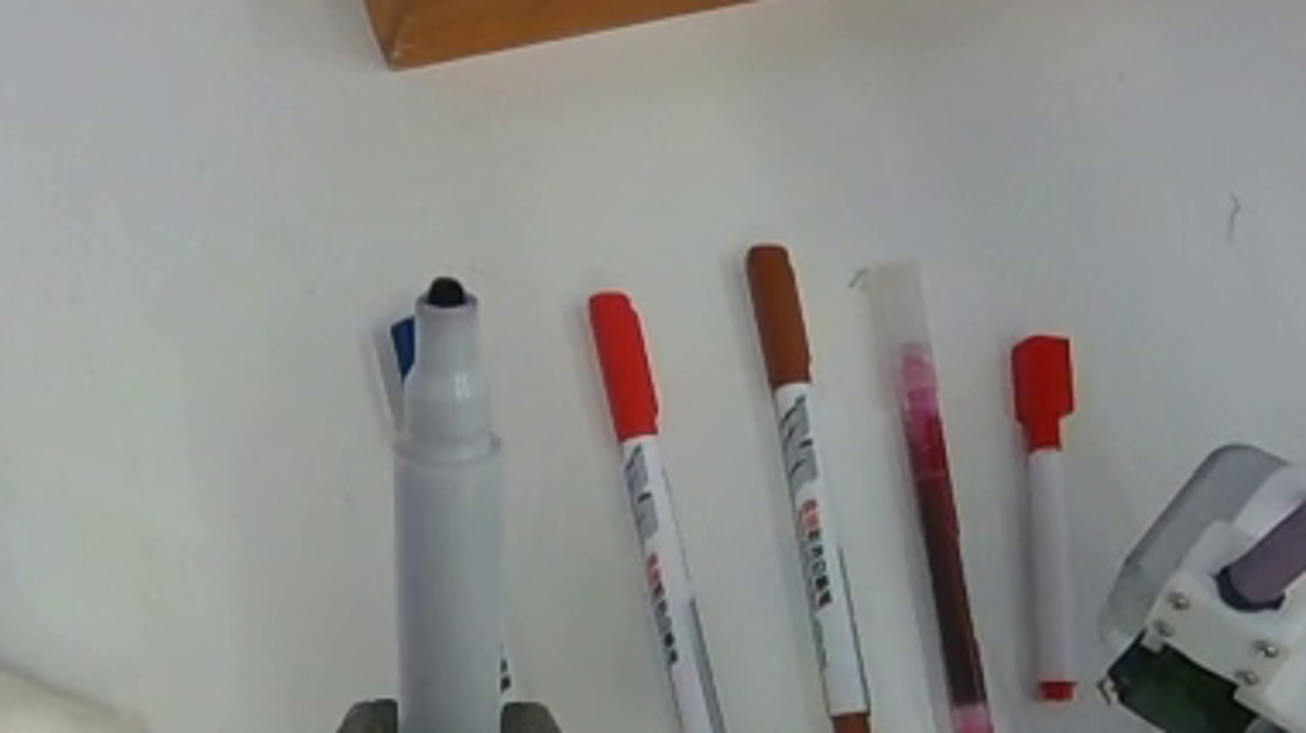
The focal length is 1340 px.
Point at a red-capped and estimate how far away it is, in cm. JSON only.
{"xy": [615, 330], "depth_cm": 36.3}
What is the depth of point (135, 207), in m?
0.354
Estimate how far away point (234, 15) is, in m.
0.373
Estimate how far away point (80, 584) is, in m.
0.330
